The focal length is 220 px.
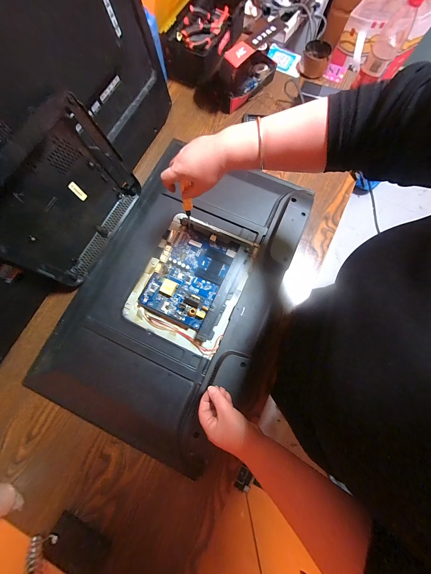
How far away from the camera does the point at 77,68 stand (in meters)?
0.410

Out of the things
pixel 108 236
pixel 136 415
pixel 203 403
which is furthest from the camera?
pixel 108 236

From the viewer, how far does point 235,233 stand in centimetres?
52.3

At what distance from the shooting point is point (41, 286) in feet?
1.533

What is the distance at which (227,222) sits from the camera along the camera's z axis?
0.529 meters

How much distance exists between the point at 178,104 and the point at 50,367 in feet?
2.468

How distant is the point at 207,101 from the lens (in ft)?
2.061

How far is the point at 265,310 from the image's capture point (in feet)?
1.570

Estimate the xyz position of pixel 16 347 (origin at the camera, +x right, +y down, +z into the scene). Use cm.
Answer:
(-42.4, 13.0, 47.2)

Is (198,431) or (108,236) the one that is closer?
(198,431)

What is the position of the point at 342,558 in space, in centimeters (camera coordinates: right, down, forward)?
(13.5, 28.9, 23.5)

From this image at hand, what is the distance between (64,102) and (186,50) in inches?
17.20

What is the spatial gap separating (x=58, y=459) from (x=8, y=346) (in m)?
0.248

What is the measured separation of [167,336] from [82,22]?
22.98 inches

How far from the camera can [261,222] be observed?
0.533 metres

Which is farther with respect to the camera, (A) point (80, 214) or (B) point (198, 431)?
(A) point (80, 214)

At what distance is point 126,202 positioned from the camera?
21.75 inches

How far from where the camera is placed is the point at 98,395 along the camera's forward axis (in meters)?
0.439

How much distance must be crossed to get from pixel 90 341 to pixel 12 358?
17.7 cm

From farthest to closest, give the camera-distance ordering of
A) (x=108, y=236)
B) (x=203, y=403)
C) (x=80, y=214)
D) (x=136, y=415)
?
(x=108, y=236)
(x=80, y=214)
(x=136, y=415)
(x=203, y=403)

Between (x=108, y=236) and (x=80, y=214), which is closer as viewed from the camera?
(x=80, y=214)

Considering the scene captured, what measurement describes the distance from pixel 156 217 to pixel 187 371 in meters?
0.356

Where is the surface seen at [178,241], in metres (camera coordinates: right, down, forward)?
(-0.084, -0.102, 0.501)
